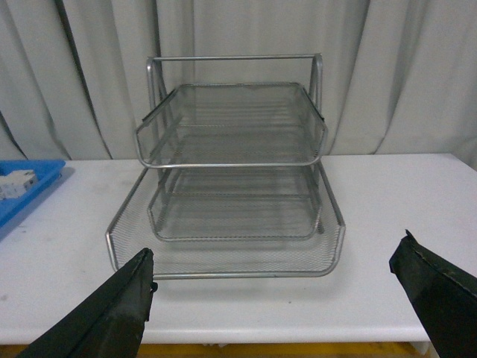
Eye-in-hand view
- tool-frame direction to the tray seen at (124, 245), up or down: down
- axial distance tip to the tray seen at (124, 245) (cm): 18
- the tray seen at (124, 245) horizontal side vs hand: left
